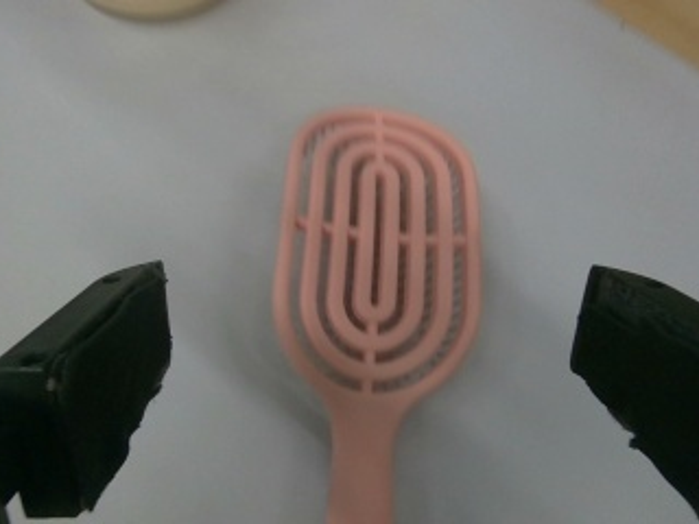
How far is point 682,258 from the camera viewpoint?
0.744 ft

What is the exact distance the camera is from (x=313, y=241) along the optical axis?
0.543 ft

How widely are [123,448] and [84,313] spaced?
0.074 ft

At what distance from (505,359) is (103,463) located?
16.6 centimetres

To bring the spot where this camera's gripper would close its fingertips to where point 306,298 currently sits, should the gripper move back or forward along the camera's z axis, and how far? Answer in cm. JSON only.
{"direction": "forward", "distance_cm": 4.8}

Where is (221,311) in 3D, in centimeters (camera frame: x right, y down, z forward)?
(-5.1, 2.0, 18.7)

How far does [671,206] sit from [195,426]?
23.7 centimetres

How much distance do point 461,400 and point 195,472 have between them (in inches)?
4.14

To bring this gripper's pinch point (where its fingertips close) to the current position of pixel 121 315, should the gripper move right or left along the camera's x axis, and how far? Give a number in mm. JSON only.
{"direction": "left", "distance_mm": 38}

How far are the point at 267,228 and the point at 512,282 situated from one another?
0.355 ft

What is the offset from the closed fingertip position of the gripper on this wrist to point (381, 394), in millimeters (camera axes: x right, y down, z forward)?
(8, 39, 51)

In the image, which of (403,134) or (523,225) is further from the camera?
(523,225)

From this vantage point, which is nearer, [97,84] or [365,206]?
[365,206]

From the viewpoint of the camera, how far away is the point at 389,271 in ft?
0.557

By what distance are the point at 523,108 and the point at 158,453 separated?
0.224 m

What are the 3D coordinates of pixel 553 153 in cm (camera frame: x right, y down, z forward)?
(9.8, -5.2, 23.4)

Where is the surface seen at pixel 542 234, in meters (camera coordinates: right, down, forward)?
(0.087, -0.012, 0.220)

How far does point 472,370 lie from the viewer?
0.196 meters

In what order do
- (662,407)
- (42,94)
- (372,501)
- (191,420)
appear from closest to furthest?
(662,407) → (372,501) → (191,420) → (42,94)

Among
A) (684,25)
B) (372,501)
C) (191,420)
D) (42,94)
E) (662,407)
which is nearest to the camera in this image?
(662,407)

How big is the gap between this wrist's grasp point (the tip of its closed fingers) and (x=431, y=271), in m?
0.068

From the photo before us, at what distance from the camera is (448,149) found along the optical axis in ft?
0.616

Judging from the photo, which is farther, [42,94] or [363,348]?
[42,94]

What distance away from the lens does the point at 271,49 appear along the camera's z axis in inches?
8.94

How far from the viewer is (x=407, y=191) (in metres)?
0.183

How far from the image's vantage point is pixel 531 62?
24.9 centimetres

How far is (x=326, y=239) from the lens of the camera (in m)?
0.171
